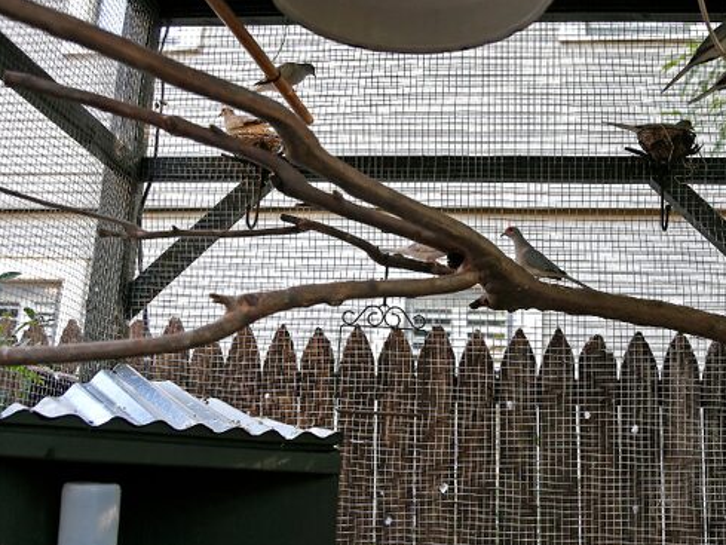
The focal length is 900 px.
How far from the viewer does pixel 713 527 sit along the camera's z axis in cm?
249

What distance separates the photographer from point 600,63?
9.47 ft

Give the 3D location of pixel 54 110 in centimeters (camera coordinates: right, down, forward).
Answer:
(-81, -43, 243)

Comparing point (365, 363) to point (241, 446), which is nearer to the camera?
point (241, 446)

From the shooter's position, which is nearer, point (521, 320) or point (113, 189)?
point (113, 189)

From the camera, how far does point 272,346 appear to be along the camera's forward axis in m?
2.81

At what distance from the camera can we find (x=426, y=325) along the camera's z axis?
3.07 meters

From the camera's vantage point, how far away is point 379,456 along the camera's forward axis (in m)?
2.67

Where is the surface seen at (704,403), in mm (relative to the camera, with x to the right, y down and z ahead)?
(990, 379, 2568)

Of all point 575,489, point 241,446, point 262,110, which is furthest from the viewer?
point 575,489

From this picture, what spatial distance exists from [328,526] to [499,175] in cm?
116

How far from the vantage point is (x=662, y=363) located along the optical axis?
8.62 ft

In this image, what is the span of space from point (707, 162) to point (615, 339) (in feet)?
1.97

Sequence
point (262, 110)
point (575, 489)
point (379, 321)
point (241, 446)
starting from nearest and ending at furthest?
1. point (262, 110)
2. point (241, 446)
3. point (575, 489)
4. point (379, 321)

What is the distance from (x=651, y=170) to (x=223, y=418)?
1.43 metres

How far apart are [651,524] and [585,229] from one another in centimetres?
93

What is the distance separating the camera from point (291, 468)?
208cm

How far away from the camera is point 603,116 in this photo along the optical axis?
2.92 metres

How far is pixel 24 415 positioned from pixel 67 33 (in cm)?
87

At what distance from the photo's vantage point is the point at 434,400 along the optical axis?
269 cm

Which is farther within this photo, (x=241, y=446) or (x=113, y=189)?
(x=113, y=189)

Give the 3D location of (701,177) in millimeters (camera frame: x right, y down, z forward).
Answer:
(1022, -286, 2693)

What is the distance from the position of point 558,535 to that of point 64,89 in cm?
191
